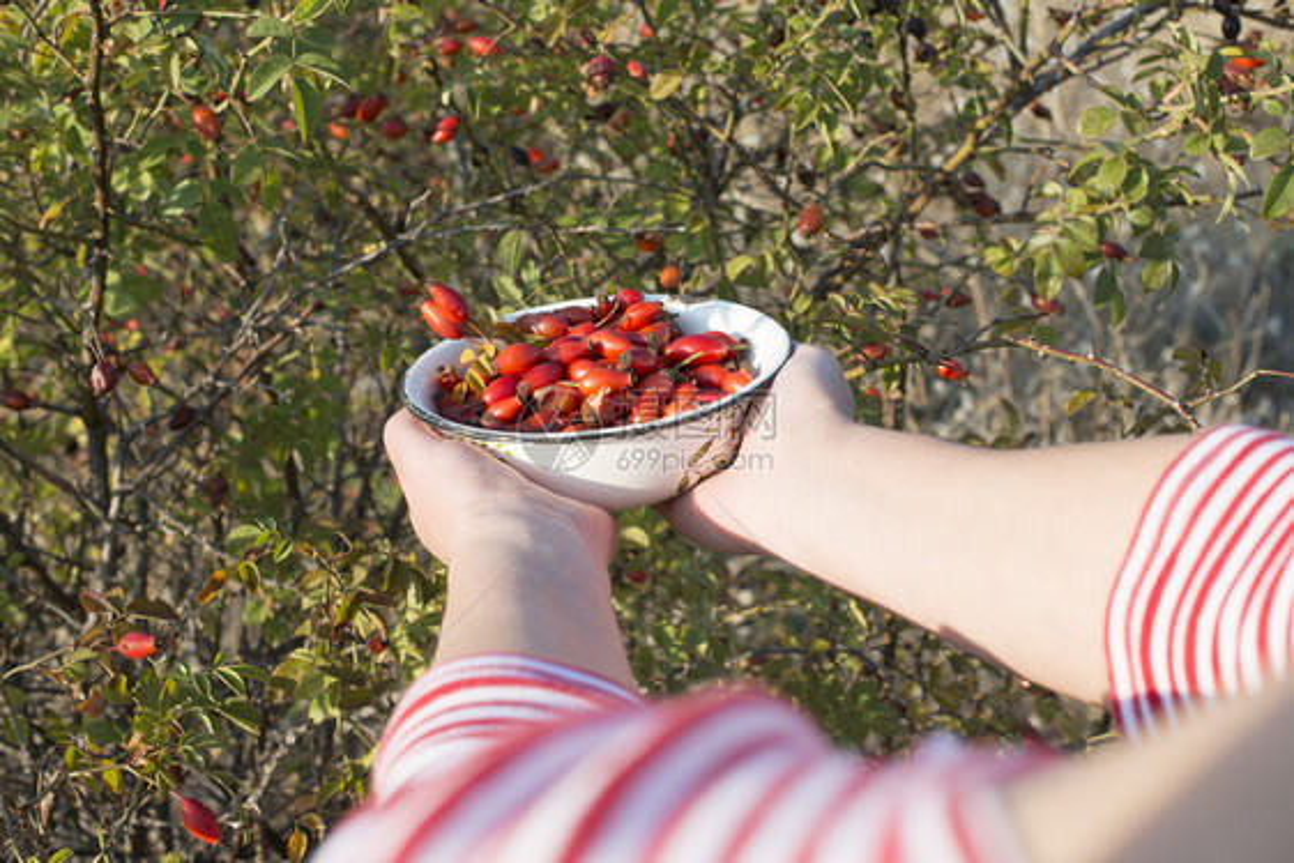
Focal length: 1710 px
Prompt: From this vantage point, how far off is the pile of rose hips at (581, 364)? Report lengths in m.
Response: Approximately 0.763 meters.

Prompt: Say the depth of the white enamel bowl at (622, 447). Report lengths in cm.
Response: About 72.7 centimeters from the camera.

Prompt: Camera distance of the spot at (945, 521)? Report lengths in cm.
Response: 63.5 centimeters from the camera.

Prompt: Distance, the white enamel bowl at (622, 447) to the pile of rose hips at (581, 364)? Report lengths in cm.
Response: approx 5.5 centimeters

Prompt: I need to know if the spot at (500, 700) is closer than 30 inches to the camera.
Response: yes

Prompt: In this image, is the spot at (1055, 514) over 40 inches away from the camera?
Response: no

